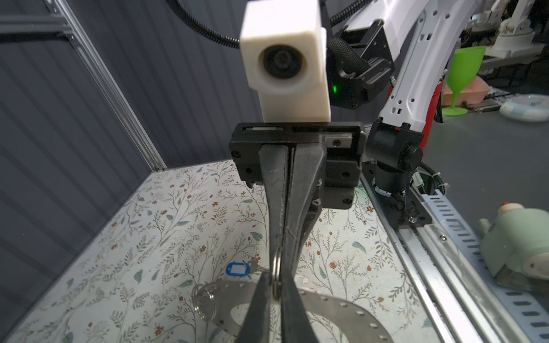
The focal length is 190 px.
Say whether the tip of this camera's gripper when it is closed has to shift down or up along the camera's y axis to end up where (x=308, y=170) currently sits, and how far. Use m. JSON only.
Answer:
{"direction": "up", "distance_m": 0.052}

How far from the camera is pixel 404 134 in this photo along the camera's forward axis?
31.9 cm

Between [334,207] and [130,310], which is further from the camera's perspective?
[130,310]

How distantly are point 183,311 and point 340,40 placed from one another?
1.401 ft

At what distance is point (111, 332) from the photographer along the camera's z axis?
32.1 centimetres

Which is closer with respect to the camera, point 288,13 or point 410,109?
point 288,13

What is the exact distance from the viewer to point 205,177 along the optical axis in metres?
0.63

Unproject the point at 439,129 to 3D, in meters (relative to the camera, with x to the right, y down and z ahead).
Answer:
(0.486, -0.115, 0.569)

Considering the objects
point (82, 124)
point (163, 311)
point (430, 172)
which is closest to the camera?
point (163, 311)

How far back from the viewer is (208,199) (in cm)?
54.2

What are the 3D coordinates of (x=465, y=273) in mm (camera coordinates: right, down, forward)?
(282, 140, 283)

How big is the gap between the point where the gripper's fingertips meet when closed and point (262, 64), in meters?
0.10

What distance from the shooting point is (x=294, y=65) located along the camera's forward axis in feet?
0.31

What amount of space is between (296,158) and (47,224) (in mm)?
649

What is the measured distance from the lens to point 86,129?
22.01 inches

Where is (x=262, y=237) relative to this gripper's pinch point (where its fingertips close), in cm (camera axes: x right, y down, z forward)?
(-2.4, 7.9, 31.1)

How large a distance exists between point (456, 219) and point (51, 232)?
2.860 feet

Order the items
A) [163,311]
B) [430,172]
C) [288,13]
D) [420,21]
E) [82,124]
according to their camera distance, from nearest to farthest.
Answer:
[288,13] → [420,21] → [163,311] → [430,172] → [82,124]

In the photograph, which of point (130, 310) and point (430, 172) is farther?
point (430, 172)

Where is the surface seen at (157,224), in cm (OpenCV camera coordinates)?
(-30.7, 12.9, 50.4)

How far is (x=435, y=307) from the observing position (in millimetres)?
265

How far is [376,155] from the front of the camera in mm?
364

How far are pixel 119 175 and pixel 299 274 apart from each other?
662 millimetres

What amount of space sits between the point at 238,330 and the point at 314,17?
358mm

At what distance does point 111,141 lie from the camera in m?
0.63

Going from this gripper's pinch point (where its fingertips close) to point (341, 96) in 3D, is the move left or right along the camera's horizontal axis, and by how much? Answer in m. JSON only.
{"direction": "right", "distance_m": 0.075}

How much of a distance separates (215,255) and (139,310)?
14.8 centimetres
